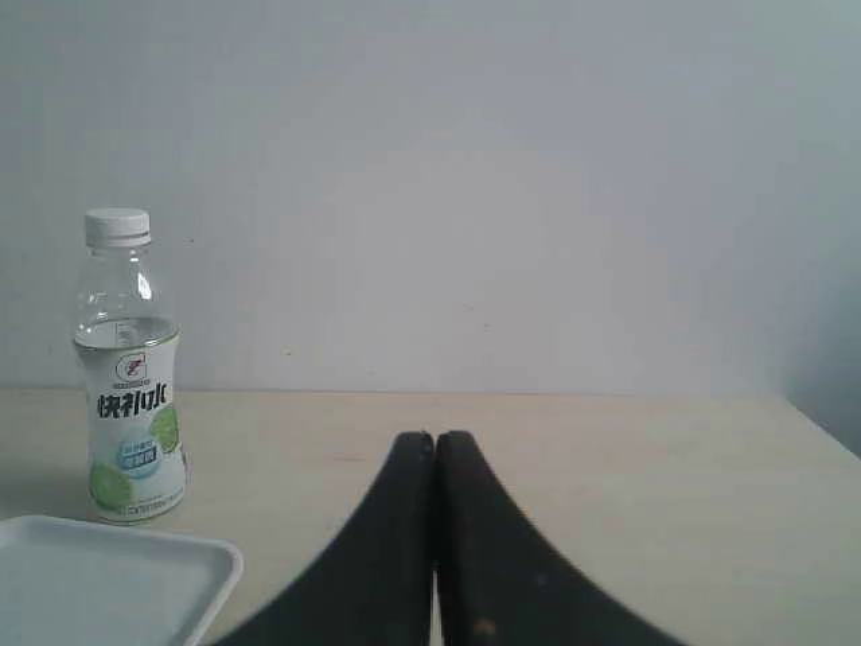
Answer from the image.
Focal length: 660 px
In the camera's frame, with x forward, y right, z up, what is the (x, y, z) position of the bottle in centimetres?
(46.0, -20.7, -2.3)
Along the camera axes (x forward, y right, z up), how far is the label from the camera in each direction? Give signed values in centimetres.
(48.3, -21.1, -10.9)
